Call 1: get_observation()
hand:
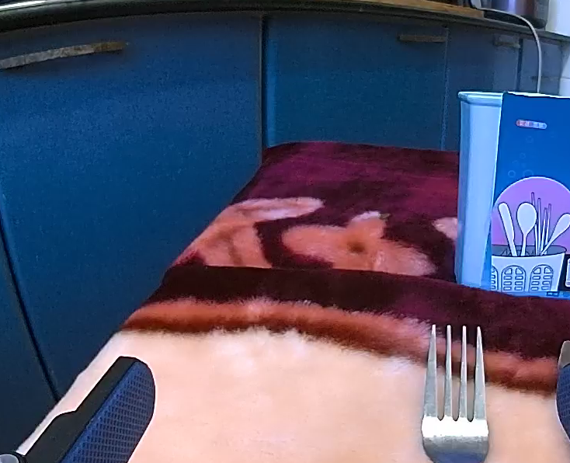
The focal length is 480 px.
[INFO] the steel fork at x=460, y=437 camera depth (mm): 160
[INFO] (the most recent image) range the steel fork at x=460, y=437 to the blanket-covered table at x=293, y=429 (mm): 63
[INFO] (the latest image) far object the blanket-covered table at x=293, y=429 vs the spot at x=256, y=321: spot at x=256, y=321
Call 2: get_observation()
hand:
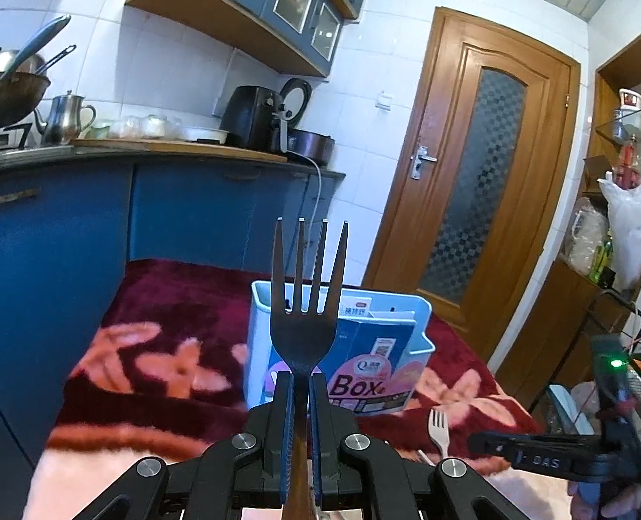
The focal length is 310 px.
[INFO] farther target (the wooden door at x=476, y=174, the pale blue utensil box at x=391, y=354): wooden door
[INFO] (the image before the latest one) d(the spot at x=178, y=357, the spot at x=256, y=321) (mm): 46
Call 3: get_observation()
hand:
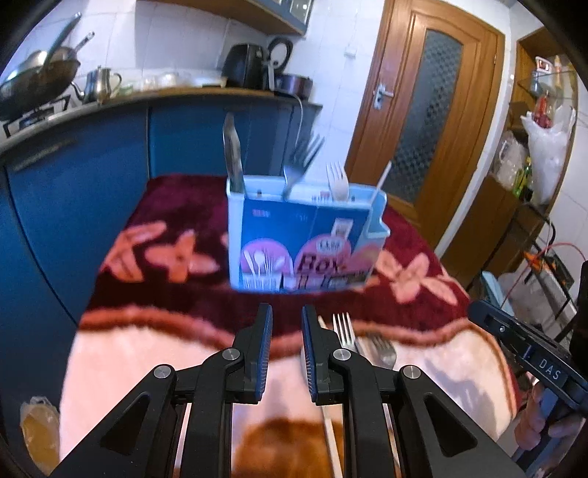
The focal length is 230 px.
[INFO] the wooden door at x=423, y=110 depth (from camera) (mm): 1026
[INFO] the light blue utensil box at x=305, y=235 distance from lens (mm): 215
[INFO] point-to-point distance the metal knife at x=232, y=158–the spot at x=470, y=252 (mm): 1464
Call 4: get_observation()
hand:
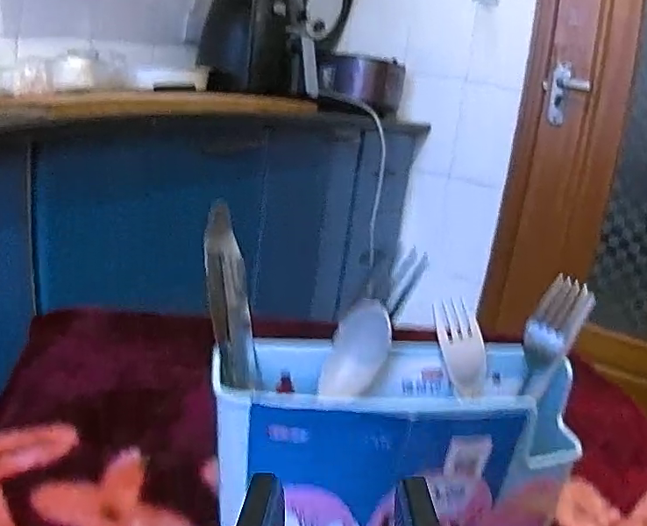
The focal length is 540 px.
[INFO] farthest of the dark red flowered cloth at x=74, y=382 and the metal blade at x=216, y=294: dark red flowered cloth
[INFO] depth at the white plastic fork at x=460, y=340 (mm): 285
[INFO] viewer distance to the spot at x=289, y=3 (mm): 1154
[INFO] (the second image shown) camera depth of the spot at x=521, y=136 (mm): 1231
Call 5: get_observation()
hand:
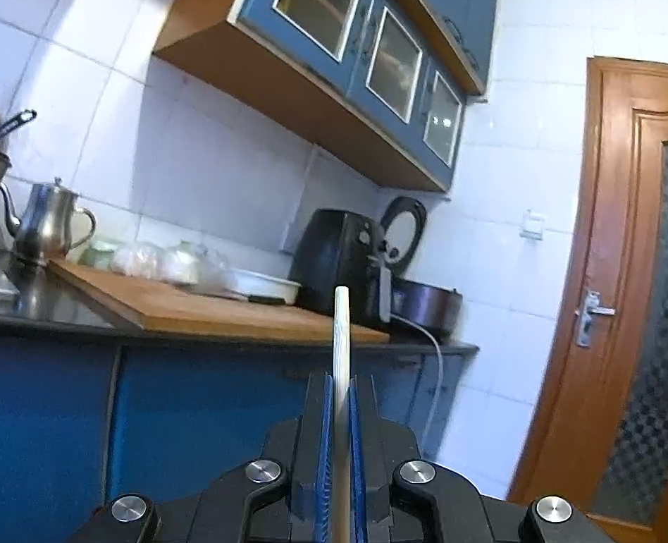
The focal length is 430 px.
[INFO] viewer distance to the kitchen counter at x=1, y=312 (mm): 319
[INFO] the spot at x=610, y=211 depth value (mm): 1220
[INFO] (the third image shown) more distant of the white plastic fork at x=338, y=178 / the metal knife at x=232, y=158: white plastic fork
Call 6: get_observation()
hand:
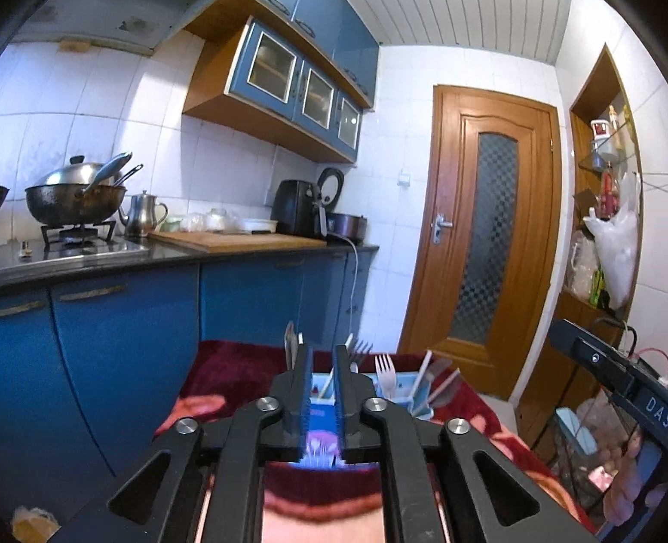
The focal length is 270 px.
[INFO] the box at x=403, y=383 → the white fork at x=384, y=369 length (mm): 40
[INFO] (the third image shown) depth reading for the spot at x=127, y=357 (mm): 155
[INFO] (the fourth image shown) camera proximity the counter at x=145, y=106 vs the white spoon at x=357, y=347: white spoon
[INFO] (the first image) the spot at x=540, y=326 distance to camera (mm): 212
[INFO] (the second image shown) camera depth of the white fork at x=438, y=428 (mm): 288
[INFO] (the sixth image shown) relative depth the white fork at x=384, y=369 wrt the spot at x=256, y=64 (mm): -430
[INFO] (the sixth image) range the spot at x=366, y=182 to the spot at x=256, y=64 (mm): 1051
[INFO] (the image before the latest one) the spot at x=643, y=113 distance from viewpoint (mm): 1172
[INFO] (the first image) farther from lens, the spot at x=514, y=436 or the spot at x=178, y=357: spot at x=178, y=357
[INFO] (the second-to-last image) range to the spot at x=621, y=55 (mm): 1245
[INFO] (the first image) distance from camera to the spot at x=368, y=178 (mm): 449
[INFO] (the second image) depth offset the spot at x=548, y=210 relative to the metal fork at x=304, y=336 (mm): 1137
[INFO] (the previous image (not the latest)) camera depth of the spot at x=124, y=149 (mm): 887
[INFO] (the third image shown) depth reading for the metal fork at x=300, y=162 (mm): 232
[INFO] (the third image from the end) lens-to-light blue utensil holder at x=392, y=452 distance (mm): 213
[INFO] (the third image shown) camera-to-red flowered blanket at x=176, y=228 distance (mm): 311
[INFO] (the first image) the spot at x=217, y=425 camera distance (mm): 177
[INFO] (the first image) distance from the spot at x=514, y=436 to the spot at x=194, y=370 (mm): 139
